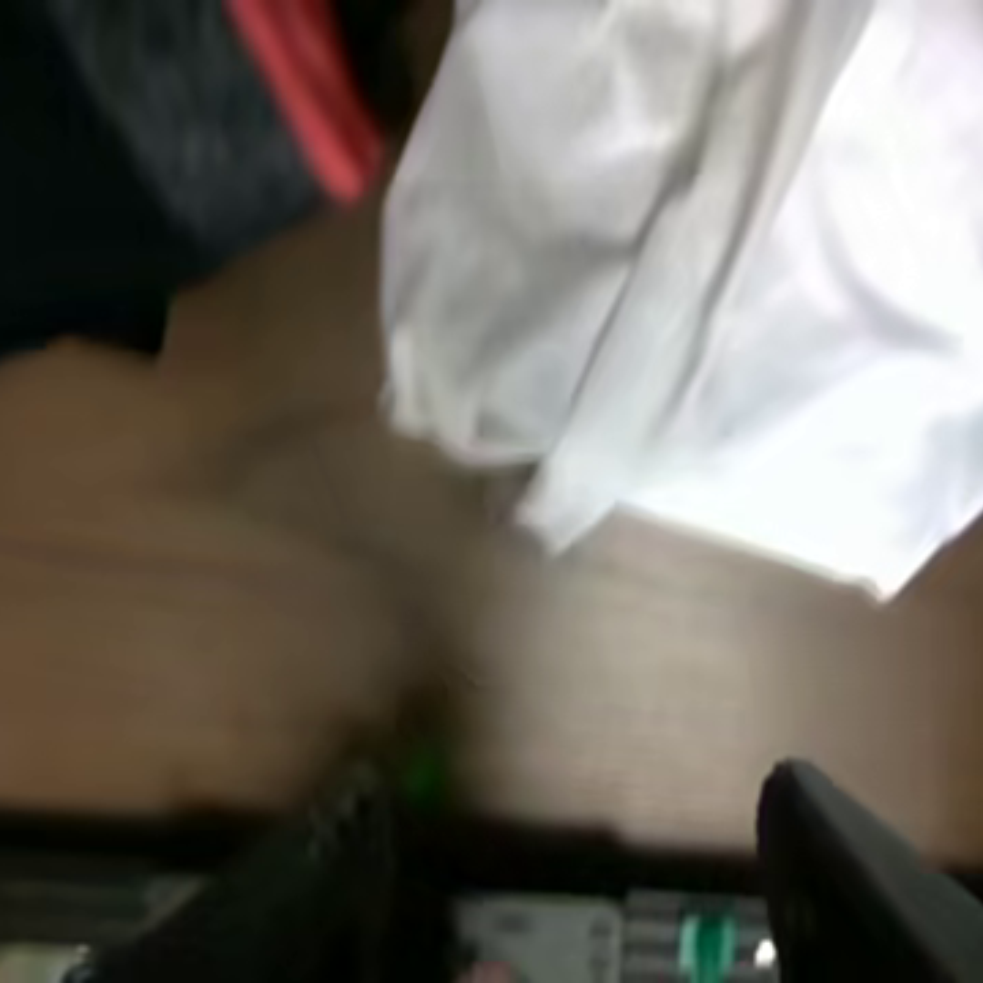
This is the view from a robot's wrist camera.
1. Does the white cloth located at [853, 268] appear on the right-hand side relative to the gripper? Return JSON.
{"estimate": true}
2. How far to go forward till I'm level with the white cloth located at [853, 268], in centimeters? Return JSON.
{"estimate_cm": 21.0}
